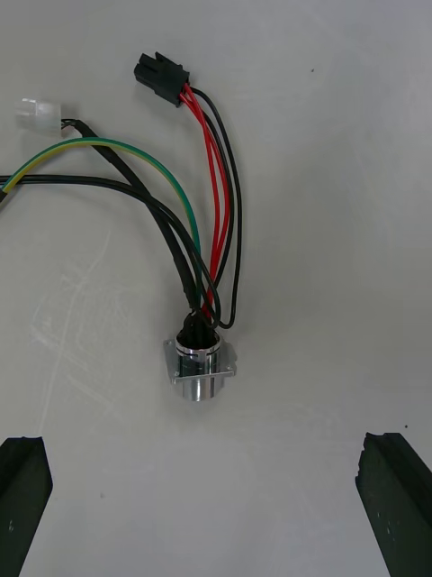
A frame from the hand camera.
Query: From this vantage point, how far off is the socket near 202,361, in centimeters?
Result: Around 15.7 cm
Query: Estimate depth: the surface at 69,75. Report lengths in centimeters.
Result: Around 16.8 cm
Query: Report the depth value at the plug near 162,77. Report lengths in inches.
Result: Around 6.4 in
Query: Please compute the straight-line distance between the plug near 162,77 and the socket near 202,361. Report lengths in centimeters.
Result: Around 13.2 cm
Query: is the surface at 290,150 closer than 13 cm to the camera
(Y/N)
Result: N
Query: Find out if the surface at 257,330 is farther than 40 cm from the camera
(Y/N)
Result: N
